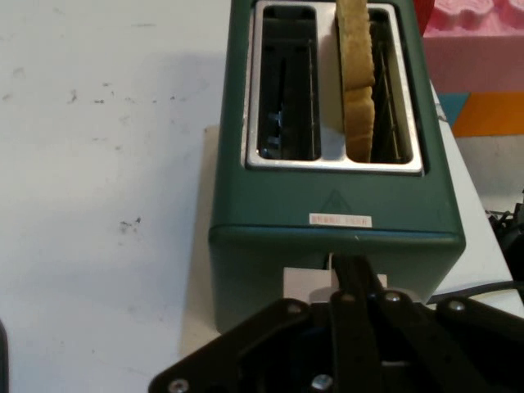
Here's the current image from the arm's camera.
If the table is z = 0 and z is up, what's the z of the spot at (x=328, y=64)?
About 0.158 m.
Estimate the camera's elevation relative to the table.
About 0.363 m.
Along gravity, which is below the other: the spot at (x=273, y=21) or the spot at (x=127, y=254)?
The spot at (x=127, y=254).
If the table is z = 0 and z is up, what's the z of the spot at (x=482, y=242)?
About 0.000 m.
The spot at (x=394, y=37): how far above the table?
About 0.156 m.
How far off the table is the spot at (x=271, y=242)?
About 0.153 m.
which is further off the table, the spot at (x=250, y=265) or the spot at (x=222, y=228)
The spot at (x=222, y=228).
